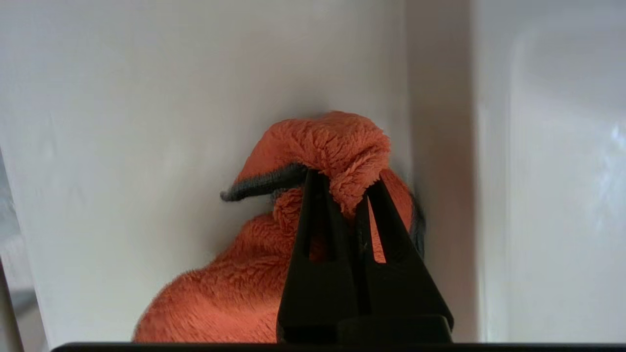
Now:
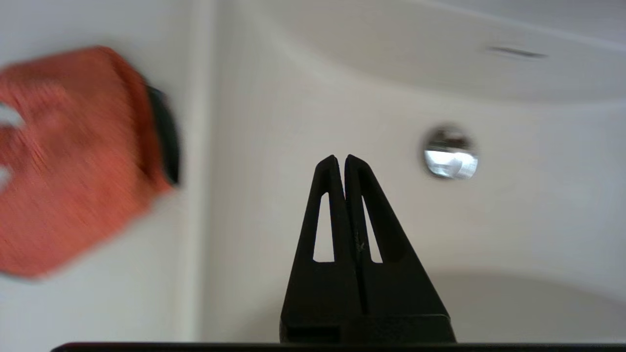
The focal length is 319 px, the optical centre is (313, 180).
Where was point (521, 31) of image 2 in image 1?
out of view
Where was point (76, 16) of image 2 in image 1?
[235, 149]
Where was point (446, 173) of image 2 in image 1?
out of view
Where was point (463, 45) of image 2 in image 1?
out of view
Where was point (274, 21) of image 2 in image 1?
[503, 77]
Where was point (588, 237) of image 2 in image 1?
out of view
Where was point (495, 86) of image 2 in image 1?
out of view
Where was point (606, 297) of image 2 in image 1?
out of view
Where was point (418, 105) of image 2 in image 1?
out of view
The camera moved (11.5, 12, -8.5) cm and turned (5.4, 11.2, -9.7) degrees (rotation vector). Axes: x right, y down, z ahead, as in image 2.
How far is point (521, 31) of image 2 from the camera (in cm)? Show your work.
Match in image 1: out of view, so can't triangulate
Estimated depth ≈ 30.9 cm
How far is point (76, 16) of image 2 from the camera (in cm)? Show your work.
Match in image 1: (235, 149)
Lens distortion: small
With the camera's turn undone = (235, 149) rotated by (-5.4, -11.2, 9.7) degrees = (170, 159)
Disparity in y = 159 - 16 = 143 px
Pixels from centre = 159 - 180 = -21 px
Depth = (focal length * move down - pixels from centre * move ahead) / disparity = (319 * 12 - (-21) * (-8.5)) / 143 = (3828 - 178.5) / 143 = 3649.5 / 143 = 25.5 cm
